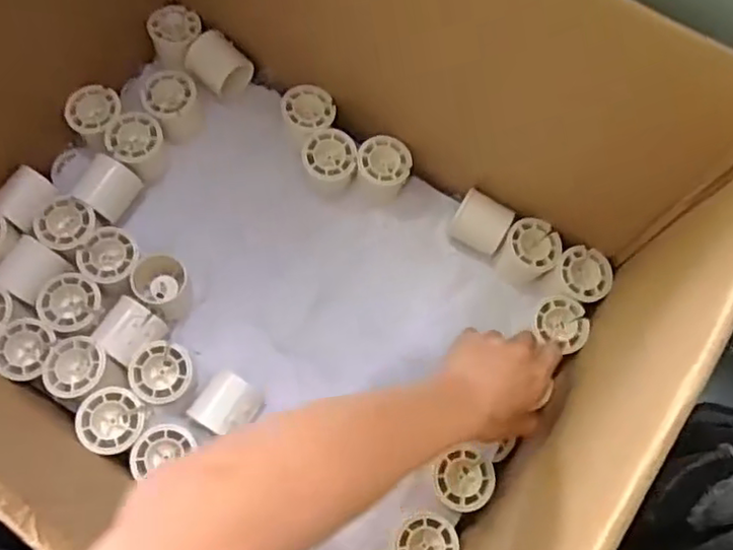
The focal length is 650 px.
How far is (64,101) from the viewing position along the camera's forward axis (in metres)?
0.694

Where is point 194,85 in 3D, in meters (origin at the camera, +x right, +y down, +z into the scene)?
(-0.181, -0.199, 0.687)

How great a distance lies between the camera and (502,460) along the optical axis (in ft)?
2.050

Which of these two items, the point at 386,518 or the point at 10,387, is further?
the point at 386,518

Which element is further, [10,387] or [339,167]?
[339,167]

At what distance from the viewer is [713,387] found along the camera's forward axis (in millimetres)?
749

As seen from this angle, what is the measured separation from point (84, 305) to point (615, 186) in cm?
51.9

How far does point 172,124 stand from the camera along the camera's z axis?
27.03 inches

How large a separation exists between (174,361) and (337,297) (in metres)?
0.176

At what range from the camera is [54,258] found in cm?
64.3

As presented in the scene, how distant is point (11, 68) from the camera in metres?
0.643

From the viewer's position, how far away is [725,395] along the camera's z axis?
74.1 cm

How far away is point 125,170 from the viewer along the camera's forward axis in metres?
0.665

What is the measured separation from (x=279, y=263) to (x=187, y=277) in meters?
0.095

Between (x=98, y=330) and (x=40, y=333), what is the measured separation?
49 millimetres

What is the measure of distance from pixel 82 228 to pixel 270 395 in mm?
242

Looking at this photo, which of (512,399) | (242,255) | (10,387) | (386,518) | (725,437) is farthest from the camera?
(242,255)

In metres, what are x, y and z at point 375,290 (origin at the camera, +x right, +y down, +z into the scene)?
(0.010, 0.016, 0.682)

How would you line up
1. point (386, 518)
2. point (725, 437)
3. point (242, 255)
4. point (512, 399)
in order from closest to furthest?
point (725, 437) < point (512, 399) < point (386, 518) < point (242, 255)

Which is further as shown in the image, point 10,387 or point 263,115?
point 263,115

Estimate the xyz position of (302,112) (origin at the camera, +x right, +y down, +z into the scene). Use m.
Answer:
(-0.066, -0.169, 0.679)

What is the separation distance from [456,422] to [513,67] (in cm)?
37.2

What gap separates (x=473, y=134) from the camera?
0.684 meters
